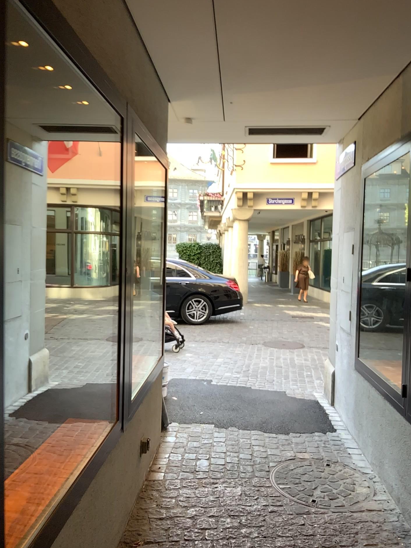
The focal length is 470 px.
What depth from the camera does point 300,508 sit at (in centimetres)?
274

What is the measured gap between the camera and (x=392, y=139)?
121 inches

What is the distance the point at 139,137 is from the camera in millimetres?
2707

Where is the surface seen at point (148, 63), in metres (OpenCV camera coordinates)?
(-0.33, -1.23, 2.72)

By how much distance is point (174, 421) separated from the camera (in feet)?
13.4

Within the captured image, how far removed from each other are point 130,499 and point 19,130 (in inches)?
80.7

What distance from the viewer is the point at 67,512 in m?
1.62

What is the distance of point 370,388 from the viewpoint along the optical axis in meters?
3.24

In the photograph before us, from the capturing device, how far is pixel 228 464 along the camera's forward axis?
3.27 meters

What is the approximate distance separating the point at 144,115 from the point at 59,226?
88 centimetres

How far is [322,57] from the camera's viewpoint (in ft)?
8.59

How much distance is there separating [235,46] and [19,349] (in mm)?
1892

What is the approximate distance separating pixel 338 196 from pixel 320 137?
0.59m

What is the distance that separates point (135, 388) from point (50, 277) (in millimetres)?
1067

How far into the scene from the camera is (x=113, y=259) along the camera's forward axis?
2268mm

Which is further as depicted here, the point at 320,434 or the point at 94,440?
the point at 320,434

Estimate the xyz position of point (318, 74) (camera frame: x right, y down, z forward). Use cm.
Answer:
(70, -124, 288)

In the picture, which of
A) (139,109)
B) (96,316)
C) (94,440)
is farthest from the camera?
(139,109)

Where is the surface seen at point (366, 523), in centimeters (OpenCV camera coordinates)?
(89, 138, 259)

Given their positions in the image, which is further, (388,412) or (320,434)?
(320,434)

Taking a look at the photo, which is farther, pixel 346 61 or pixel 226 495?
pixel 226 495

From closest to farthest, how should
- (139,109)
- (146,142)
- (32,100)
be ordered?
(32,100) → (139,109) → (146,142)

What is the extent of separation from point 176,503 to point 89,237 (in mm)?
1662
